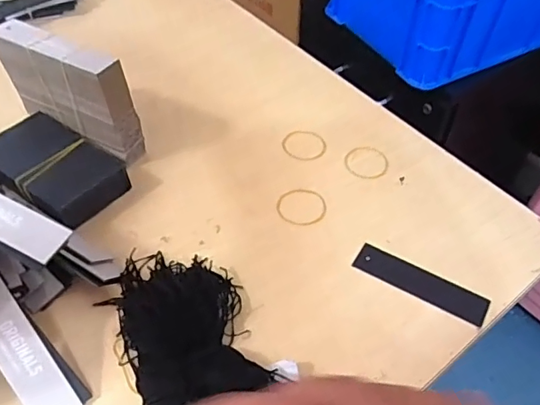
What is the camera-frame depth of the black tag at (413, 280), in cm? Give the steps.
Opposite edges: (357, 254), (486, 315)
True size across the view: about 13.3 cm
Size in the image = sqrt((486 - 357)^2 + (315 - 254)^2) = 143 px
Focal length: about 500 px
Depth = focal length * true size / size in the image = 500 * 13.3 / 143 = 46.5 cm
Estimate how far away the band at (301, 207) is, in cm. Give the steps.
Opposite edges: (275, 207), (327, 207)
True size across the view: about 5.2 cm
Size in the image = 327 - 275 = 52 px
Depth = focal length * true size / size in the image = 500 * 5.2 / 52 = 50.0 cm
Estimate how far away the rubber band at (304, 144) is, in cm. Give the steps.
Opposite edges: (281, 145), (327, 145)
True size across the view: about 5.2 cm
Size in the image = 327 - 281 = 46 px
Depth = focal length * true size / size in the image = 500 * 5.2 / 46 = 56.5 cm
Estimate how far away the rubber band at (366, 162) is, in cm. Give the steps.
Opposite edges: (344, 162), (389, 162)
True size across the view: about 5.0 cm
Size in the image = 389 - 344 = 45 px
Depth = focal length * true size / size in the image = 500 * 5.0 / 45 = 55.6 cm
